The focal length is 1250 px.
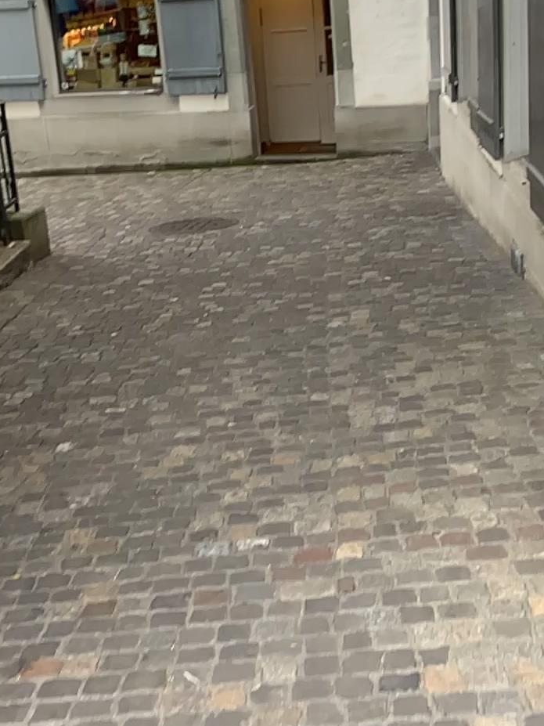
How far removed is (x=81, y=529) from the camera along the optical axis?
12.8 feet

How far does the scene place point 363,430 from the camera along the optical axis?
14.9 feet

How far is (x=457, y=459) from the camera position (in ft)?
13.6

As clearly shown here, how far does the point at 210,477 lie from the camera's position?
167 inches

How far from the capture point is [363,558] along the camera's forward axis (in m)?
3.48

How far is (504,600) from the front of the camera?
314cm

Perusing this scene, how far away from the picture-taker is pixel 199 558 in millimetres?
3606

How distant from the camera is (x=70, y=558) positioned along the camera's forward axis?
3698 mm
